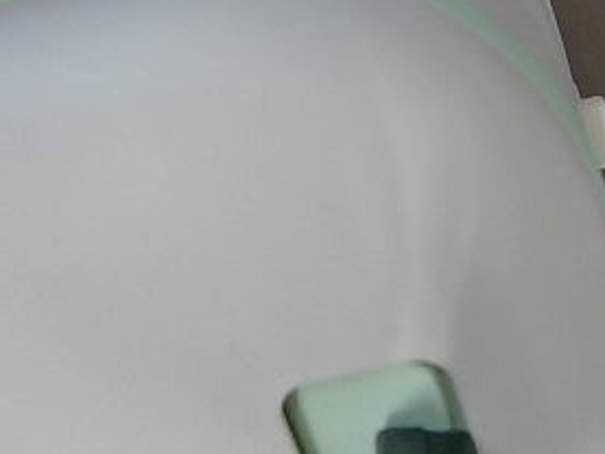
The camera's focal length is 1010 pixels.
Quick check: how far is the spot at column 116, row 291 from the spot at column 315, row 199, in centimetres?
That's roughly 3.3 centimetres.
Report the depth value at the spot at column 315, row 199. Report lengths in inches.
5.6 inches, roughly.
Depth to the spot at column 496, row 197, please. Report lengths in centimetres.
The spot at column 496, row 197 sits about 14.5 centimetres away.
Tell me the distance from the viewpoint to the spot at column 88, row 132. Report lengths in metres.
I'd estimate 0.144 metres.
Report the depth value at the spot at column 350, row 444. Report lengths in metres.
Somewhere near 0.158 metres.
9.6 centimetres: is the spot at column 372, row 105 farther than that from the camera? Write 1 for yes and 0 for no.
1
